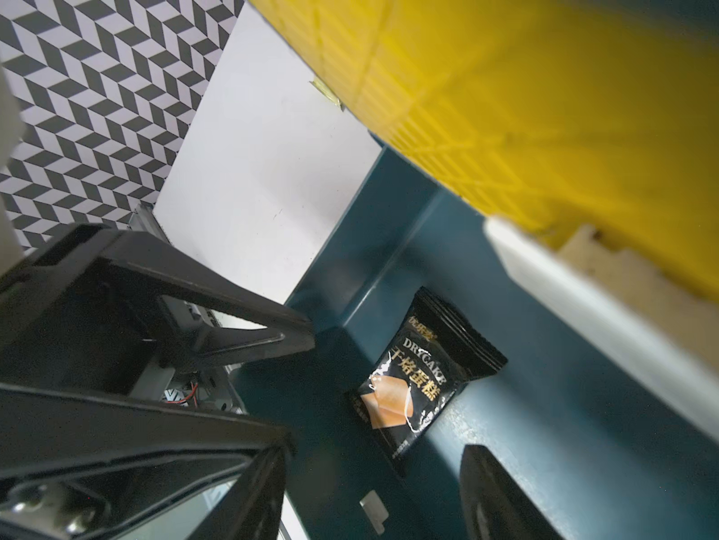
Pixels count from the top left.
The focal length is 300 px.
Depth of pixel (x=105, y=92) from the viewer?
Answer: 453 mm or so.
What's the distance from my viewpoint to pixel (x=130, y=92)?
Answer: The depth is 469 mm.
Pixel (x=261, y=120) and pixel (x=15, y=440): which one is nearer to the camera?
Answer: It looks like pixel (x=15, y=440) is nearer.
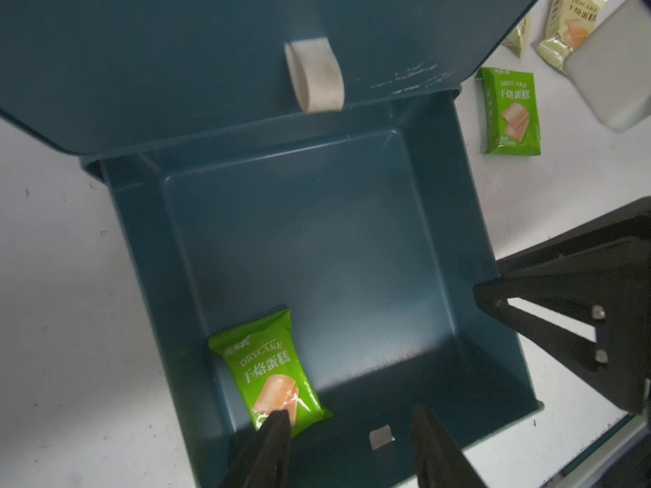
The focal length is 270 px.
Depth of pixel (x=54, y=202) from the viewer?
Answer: 172 mm or so.
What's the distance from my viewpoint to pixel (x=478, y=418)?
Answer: The depth is 171 mm.
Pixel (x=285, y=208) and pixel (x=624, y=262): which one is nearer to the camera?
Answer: It looks like pixel (x=624, y=262) is nearer.
